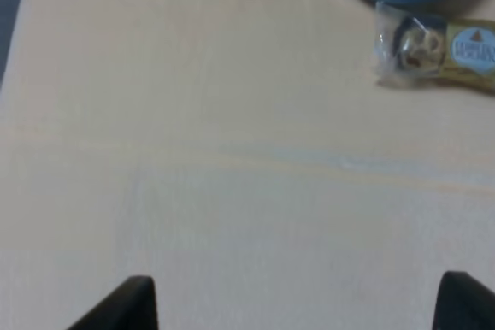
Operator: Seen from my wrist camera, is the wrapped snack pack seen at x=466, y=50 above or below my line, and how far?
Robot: Up by 2.8 cm
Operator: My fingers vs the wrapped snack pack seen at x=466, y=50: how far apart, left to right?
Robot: Right by 10.7 cm
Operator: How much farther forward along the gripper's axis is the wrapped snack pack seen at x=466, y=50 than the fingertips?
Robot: 20.6 cm
